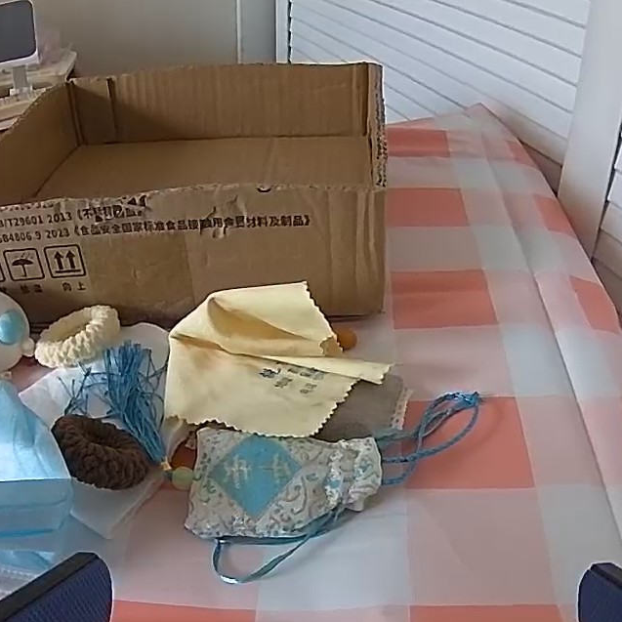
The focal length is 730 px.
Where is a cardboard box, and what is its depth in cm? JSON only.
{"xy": [152, 222], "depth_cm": 33.2}
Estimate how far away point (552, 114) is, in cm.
55.9
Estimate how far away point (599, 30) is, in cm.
42.6
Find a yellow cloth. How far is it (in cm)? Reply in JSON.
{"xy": [261, 363], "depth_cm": 33.1}
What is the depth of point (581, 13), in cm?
48.3
